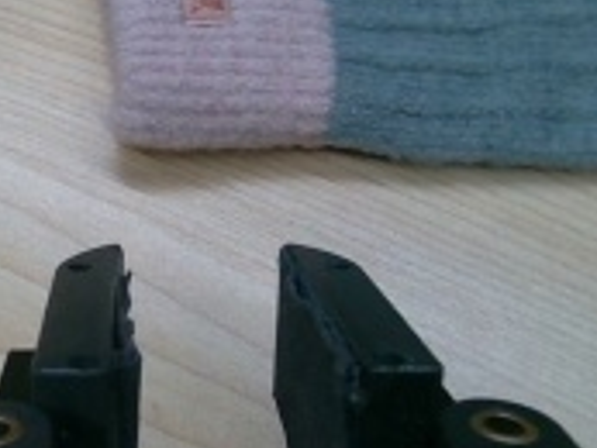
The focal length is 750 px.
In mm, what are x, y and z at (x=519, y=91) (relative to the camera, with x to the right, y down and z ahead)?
(51, -32, 197)

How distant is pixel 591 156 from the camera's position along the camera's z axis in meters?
0.19

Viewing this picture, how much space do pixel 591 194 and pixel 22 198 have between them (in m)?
0.13

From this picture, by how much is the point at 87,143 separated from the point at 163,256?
0.04 m

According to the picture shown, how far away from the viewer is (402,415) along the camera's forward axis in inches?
3.03

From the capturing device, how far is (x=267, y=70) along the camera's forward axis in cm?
17.4

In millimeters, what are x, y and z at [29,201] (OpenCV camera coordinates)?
(-63, -6, 168)

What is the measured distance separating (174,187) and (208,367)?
4.4cm

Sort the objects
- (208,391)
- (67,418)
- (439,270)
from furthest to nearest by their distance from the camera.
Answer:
1. (439,270)
2. (208,391)
3. (67,418)

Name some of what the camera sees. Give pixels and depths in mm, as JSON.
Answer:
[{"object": "glove", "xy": [422, 12], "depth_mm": 203}]

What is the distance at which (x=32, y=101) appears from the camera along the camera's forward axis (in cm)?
18.0

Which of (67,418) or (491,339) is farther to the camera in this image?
(491,339)

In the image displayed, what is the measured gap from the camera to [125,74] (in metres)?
0.17

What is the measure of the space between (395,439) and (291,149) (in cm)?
11.5

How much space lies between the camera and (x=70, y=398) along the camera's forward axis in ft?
0.23

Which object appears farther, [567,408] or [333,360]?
[567,408]

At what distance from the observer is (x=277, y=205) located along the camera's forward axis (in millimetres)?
177

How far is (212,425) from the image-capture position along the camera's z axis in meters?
0.15
